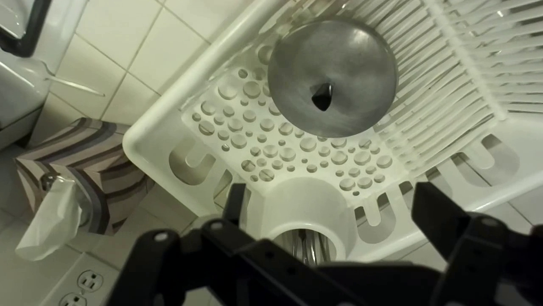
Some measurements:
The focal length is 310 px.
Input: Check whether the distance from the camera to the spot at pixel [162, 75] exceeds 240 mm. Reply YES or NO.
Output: YES
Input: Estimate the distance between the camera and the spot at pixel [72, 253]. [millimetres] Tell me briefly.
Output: 481 mm.
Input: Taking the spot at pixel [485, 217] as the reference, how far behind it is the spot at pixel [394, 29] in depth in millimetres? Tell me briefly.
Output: Approximately 254 mm.
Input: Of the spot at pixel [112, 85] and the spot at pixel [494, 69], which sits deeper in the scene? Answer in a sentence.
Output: The spot at pixel [112, 85] is further.
